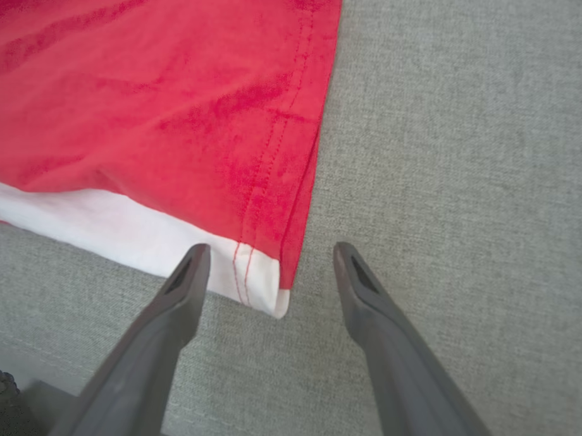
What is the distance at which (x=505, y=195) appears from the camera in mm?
111

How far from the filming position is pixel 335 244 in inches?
4.52

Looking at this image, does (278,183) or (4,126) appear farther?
(4,126)

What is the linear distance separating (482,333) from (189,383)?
106 millimetres

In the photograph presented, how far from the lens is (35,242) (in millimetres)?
137

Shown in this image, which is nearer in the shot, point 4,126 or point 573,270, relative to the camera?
point 573,270

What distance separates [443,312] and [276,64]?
116 millimetres

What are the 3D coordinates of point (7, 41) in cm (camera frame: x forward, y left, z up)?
(15.5, 15.2, 9.5)

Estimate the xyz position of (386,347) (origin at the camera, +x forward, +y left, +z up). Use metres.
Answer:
(0.070, -0.021, -0.029)

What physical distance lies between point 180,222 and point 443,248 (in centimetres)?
9.8

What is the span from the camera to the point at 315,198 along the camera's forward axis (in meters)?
0.119

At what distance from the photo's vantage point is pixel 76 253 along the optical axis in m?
0.132

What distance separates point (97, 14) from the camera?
15.3cm

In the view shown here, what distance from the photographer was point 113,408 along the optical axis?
0.183ft

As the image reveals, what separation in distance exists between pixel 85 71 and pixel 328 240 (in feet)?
0.466

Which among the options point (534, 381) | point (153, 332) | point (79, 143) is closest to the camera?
point (153, 332)

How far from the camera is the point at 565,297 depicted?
0.103 m

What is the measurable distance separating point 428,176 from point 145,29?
0.481 ft

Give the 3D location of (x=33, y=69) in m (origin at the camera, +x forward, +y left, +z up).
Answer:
(0.151, 0.133, 0.077)

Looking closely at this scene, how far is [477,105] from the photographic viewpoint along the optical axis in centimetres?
12.0

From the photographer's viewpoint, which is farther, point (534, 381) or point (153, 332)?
point (534, 381)

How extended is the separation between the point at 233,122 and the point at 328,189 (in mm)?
48

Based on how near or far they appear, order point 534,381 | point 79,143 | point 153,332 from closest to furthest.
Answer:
point 153,332 → point 534,381 → point 79,143
